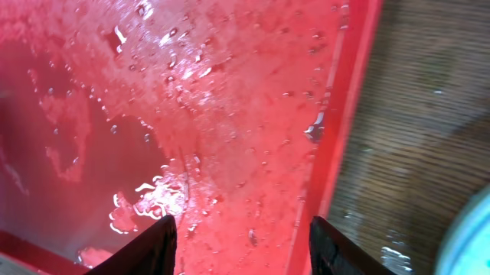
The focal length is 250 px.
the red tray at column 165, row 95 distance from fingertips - 0.117 metres
